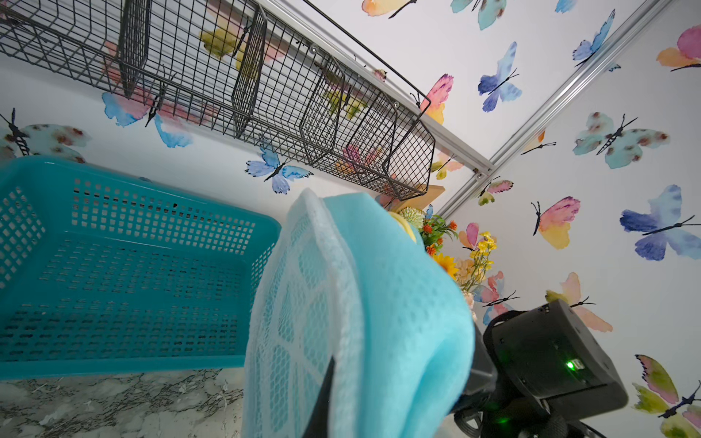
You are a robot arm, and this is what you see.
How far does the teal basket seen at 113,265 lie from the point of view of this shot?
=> 38.1 cm
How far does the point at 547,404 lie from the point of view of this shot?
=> 17.5 cm
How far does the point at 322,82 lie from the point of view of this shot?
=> 43.7 cm
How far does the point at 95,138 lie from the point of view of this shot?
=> 39.1 cm
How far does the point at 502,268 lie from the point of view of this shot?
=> 68.6 cm
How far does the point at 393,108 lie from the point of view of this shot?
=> 49.1 cm
